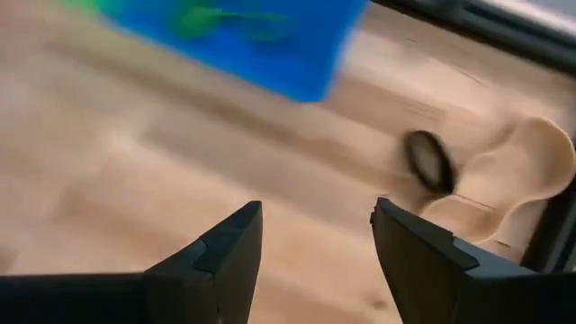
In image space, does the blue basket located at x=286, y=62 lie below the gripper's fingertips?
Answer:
no
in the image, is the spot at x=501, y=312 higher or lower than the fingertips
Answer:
lower
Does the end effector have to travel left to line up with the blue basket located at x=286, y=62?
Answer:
yes
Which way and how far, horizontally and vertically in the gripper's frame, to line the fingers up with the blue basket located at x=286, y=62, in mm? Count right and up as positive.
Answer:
(-16, 48)
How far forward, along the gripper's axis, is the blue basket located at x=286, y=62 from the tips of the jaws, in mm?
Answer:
155
